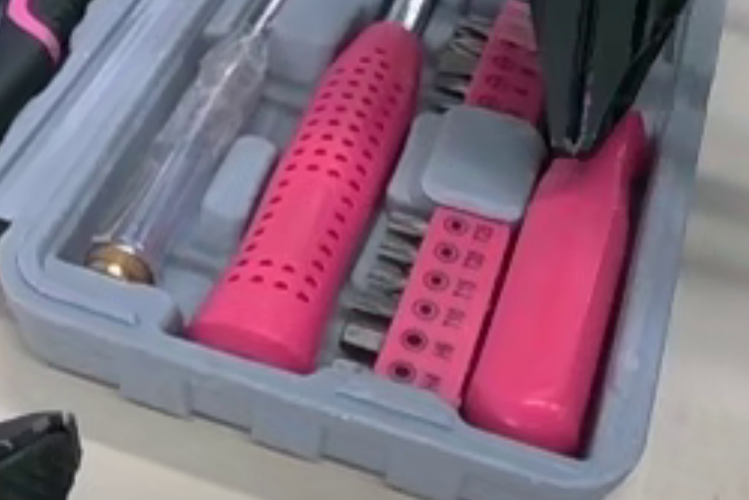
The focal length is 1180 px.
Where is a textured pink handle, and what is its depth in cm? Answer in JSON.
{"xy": [271, 306], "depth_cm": 21.0}
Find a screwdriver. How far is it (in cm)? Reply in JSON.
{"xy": [211, 118], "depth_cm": 24.6}
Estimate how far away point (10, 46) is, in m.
0.242
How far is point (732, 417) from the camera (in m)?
0.236
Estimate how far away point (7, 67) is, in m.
0.239
